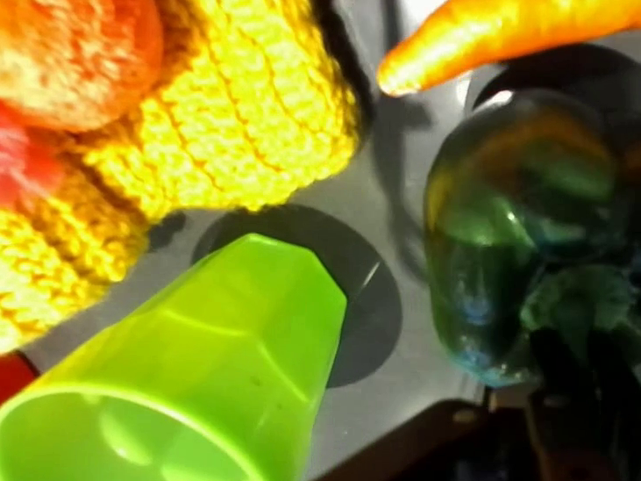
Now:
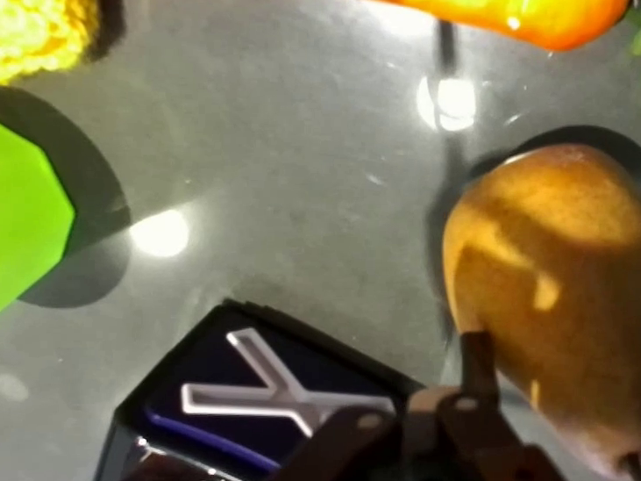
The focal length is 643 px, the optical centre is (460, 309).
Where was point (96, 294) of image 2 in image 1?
[375, 365]
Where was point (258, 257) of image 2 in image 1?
hidden
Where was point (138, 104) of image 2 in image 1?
[394, 186]
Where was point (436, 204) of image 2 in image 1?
out of view
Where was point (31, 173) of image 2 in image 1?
[315, 274]
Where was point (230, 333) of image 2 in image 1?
hidden
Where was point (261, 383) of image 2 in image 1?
hidden
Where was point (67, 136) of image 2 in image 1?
[333, 232]
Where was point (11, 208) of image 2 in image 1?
[316, 309]
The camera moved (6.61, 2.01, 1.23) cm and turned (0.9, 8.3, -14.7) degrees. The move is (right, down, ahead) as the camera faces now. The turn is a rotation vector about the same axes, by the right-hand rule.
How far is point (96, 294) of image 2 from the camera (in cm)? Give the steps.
Same point in image 1: (375, 365)
Lens distortion: small
Corrected for the turn = (375, 365) rotated by (-0.9, -8.3, 14.7) degrees = (265, 341)
Disparity in x = 265 - 96 = 169 px
Pixels from centre = 265 - 460 = -195 px
Depth = (focal length * move right - pixels from centre * move ahead) / disparity = (643 * 6.61 - (-195) * 1.23) / 169 = (4250.23 - (-239.85)) / 169 = 4490.08 / 169 = 26.6 cm
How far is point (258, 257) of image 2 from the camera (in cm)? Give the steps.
Same point in image 1: hidden, so can't triangulate
Estimated depth ≈ 25.0 cm
